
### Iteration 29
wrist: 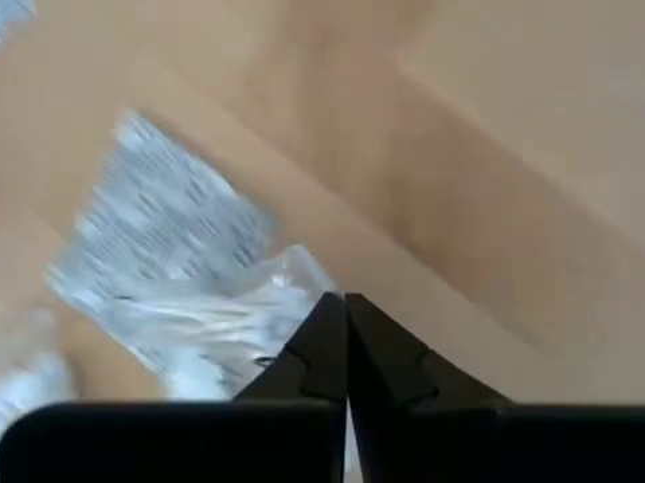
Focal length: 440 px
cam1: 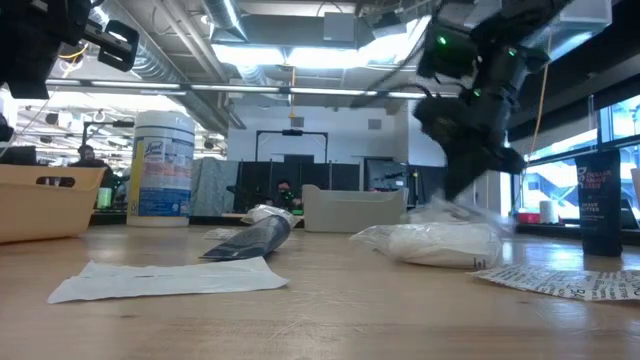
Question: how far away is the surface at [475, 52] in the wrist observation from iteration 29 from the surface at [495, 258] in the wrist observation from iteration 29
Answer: 7.1 centimeters

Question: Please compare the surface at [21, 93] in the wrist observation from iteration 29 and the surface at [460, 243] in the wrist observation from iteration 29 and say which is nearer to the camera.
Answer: The surface at [460, 243] in the wrist observation from iteration 29


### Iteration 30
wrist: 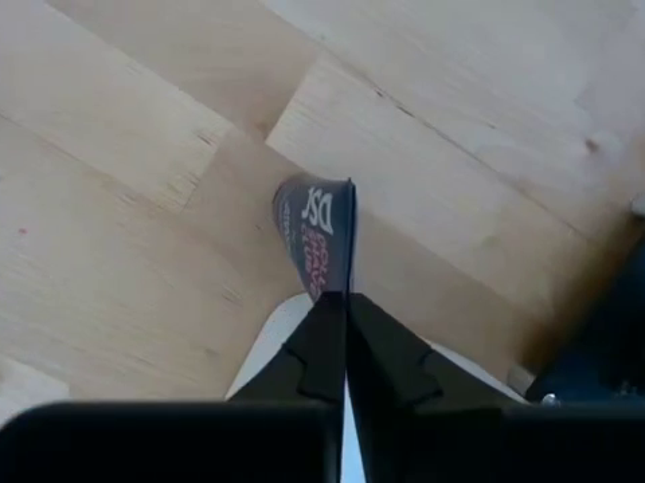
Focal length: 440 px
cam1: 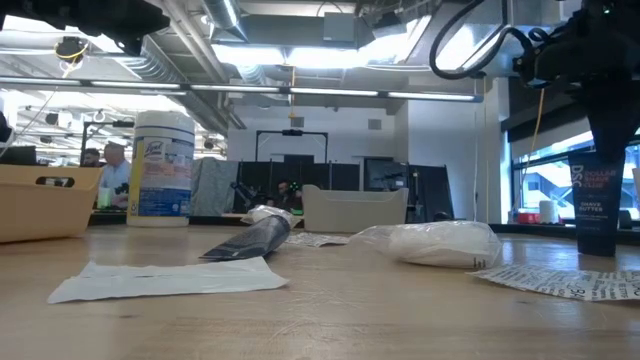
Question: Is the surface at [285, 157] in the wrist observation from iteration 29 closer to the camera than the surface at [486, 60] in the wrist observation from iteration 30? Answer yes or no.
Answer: Yes

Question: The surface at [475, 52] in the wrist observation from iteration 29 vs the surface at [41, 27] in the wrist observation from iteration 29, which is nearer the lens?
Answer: The surface at [475, 52] in the wrist observation from iteration 29

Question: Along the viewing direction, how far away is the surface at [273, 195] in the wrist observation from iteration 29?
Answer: 17.0 centimeters

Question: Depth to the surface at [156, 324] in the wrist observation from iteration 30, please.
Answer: 19.6 centimeters

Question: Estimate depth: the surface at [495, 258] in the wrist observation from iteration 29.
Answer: 15.3 centimeters

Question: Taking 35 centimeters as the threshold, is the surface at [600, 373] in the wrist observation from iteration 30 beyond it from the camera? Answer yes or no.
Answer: No

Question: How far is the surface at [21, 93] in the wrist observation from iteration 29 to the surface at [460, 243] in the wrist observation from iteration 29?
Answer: 20.4 centimeters

